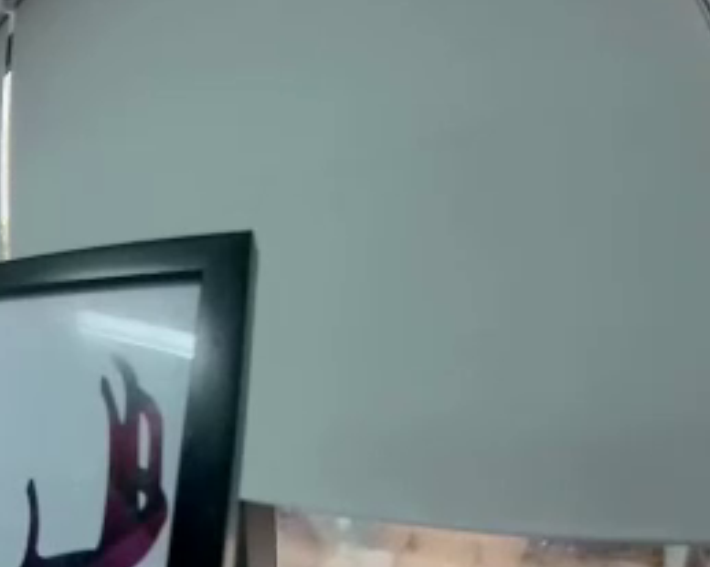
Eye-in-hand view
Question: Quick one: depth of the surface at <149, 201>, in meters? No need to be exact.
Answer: 0.80

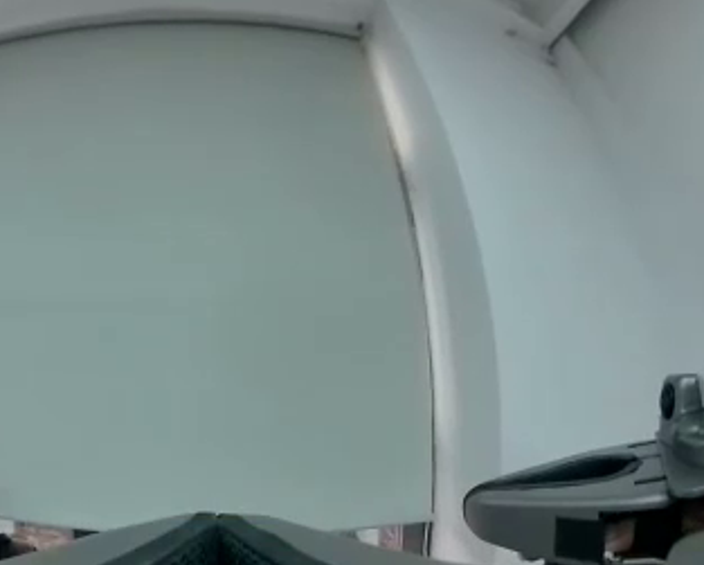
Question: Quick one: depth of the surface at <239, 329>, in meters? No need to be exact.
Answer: 0.77

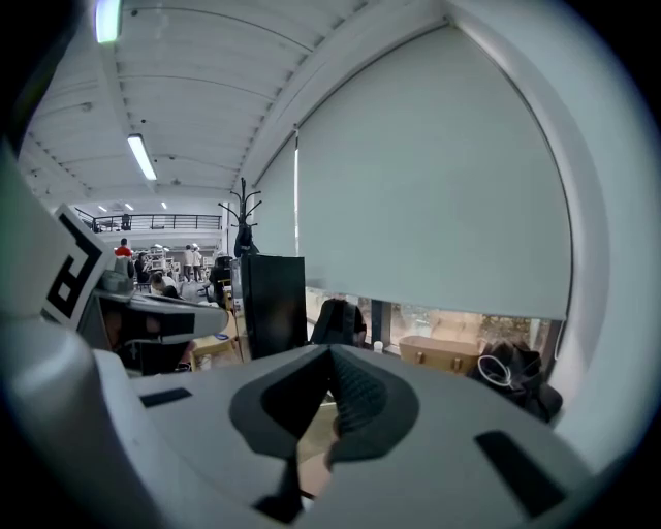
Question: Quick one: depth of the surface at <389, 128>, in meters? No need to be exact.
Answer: 0.68

